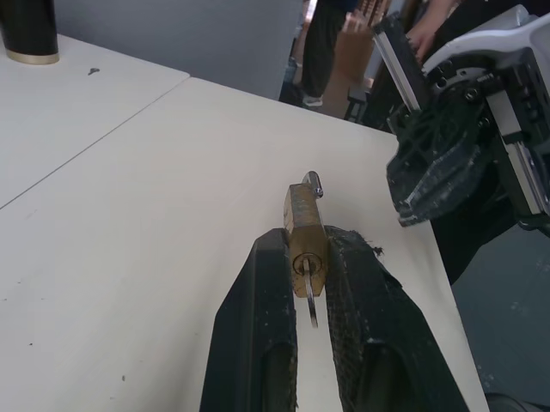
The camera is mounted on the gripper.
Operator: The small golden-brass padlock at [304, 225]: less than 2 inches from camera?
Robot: No
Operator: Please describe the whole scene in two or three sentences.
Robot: A dark gripper is holding a small brass padlock over a mostly bare white table. Another mechanical gripper hangs at the right, and the bottom of a dark cylindrical object stands at the top left. Parts of people can be seen in the background beyond the table.
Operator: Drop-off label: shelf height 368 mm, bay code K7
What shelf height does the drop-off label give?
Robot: 368 mm
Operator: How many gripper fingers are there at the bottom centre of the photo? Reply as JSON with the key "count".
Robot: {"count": 2}
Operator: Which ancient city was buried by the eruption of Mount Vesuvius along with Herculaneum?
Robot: Pompeii
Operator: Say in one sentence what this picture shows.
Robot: A dark gripper holds a small brass-coloured padlock with a key in it above a white table.
